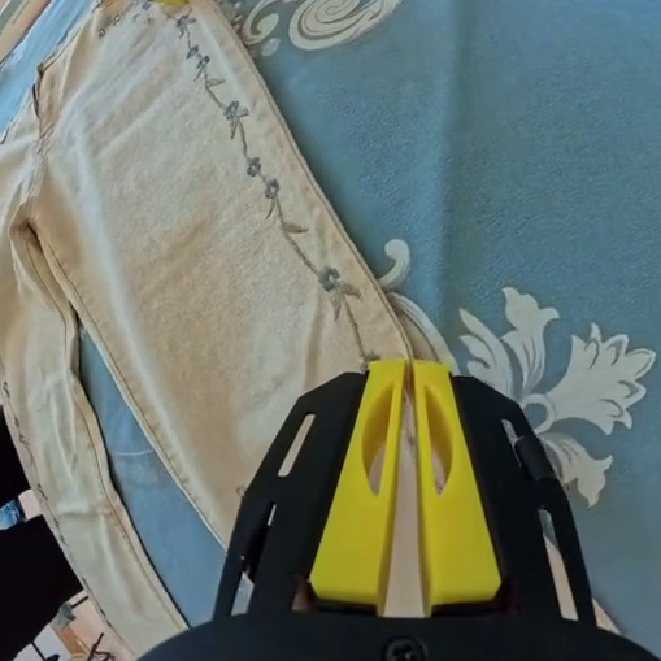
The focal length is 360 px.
Q1. Please identify which of pixel (417, 631) and pixel (344, 535) is nearest the camera.
[1] pixel (417, 631) [2] pixel (344, 535)
A1. 1

Q2. Can you tell how far pixel (360, 552) is from the camera?
[1] 6 cm [2] 4 cm
A2. 1

Q3. How far is pixel (348, 578) from me, looking through this camera?
[1] 12 cm [2] 6 cm
A3. 2

Q4. Can you tell how far pixel (330, 551) is from the camera?
[1] 17 cm [2] 6 cm [3] 4 cm [4] 10 cm
A4. 2

